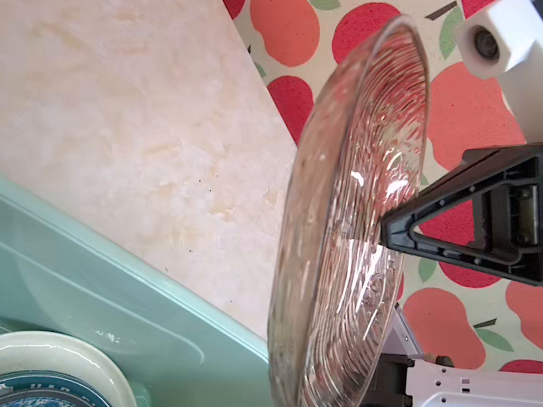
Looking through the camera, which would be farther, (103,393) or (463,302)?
(463,302)

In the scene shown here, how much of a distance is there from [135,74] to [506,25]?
1.551ft

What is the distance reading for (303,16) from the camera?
740mm

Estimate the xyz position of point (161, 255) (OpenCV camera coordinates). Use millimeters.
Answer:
(-139, 62, 459)

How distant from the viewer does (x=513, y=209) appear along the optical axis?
0.199m

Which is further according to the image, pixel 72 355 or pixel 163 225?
pixel 163 225

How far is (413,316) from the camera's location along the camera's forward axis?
814 mm

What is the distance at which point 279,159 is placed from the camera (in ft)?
2.291

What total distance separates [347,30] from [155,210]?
473 millimetres

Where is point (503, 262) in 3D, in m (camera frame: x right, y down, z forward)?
(0.118, 0.029, 0.197)

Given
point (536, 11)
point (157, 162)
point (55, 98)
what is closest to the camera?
point (536, 11)

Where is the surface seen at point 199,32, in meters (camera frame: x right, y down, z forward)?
(-0.128, -0.277, 0.660)

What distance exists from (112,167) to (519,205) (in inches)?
16.35

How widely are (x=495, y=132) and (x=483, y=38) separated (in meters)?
0.498

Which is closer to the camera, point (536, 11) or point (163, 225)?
point (536, 11)

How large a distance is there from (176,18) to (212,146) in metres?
0.222

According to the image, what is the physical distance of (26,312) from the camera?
12.05 inches

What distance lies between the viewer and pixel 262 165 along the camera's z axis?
2.157ft

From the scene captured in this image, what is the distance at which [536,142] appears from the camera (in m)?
0.219

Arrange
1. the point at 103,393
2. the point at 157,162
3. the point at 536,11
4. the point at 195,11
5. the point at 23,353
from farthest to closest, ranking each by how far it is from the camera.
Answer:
1. the point at 195,11
2. the point at 157,162
3. the point at 103,393
4. the point at 23,353
5. the point at 536,11

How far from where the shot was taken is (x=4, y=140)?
380mm

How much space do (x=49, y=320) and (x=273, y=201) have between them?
1.300 feet

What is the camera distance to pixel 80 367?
0.322 metres
